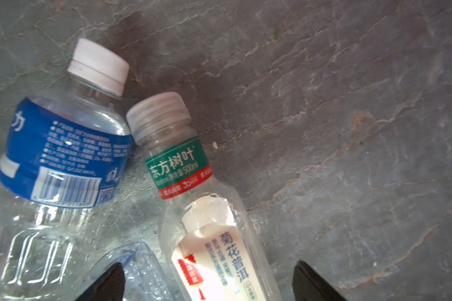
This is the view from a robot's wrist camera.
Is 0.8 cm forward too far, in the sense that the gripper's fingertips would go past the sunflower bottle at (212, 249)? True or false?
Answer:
False.
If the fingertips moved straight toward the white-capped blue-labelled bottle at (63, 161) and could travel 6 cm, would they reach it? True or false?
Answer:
False.
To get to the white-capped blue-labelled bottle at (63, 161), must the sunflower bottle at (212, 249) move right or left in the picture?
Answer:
left
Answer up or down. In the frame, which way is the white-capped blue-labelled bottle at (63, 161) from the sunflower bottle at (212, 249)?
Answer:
up
